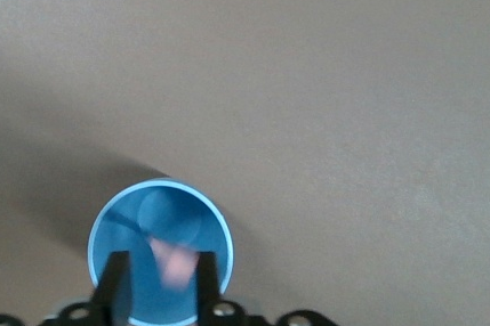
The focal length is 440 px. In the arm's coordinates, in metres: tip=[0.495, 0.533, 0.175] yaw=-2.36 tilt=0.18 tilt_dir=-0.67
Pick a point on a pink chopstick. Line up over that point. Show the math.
Pink chopstick: at (176, 262)
Going straight down, the gripper lands at: (181, 206)
Offset right in the image ~ -0.003 m
Offset up in the image ~ -0.039 m
Image right, in the arm's axes = (cos(yaw), sin(yaw)) = (cos(-2.36), sin(-2.36)) = (-0.710, -0.704)
Image up, in the arm's axes = (-sin(yaw), cos(yaw)) = (0.704, -0.710)
Move = offset right * image right + offset up * image up = -0.003 * (-0.710, -0.704) + (-0.039) * (0.704, -0.710) = (-0.025, 0.030) m
Goal = tip + move = (0.495, 0.533) + (-0.025, 0.030) = (0.470, 0.563) m
Length of the move = sqrt((-0.025)**2 + 0.030**2) = 0.039 m
Lined up to begin with (within 0.02 m)? 0.039 >= 0.02, so no
